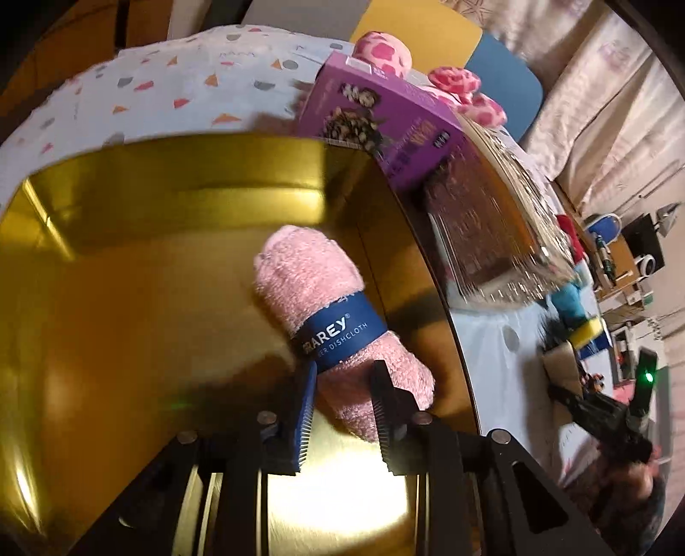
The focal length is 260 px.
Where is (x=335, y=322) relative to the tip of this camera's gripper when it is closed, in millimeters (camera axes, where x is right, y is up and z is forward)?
(-2, 23, 1)

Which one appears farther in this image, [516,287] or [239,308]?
[516,287]

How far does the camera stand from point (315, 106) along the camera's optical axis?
15.3 centimetres

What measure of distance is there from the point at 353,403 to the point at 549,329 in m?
0.34

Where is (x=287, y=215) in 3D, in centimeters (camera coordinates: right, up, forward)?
(-3.8, 6.2, 18.5)

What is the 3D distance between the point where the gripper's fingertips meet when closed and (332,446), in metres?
0.05

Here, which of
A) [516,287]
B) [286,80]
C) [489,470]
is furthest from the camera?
[286,80]

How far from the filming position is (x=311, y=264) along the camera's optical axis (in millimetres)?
139

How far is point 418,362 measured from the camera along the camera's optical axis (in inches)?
5.32

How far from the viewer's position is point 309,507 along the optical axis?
113mm

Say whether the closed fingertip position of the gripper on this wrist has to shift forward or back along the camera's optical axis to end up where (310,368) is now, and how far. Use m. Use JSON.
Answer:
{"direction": "back", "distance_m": 0.024}

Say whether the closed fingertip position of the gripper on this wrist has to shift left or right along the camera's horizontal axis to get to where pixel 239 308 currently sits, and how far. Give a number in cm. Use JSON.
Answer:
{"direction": "left", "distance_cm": 5.8}

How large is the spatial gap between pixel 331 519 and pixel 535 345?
29.9 cm

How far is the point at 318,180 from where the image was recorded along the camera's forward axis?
0.19 meters

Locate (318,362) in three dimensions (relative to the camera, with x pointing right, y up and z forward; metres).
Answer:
(-0.011, -0.033, 0.133)

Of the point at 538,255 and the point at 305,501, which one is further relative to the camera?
the point at 538,255

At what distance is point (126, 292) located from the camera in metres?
0.12

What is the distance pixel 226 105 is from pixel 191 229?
0.19m

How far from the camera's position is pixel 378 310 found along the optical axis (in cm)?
17.6

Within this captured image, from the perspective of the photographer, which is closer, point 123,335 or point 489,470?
point 489,470

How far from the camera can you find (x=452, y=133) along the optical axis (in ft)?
0.53

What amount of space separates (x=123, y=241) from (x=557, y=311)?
56.1cm

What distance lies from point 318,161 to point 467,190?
0.12 meters

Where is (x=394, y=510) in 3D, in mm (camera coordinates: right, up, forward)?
(36, -137, 127)

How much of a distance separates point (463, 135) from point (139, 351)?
27.9cm

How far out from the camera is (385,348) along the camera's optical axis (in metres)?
0.13

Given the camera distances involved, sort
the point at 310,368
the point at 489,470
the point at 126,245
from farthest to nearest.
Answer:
the point at 126,245, the point at 310,368, the point at 489,470
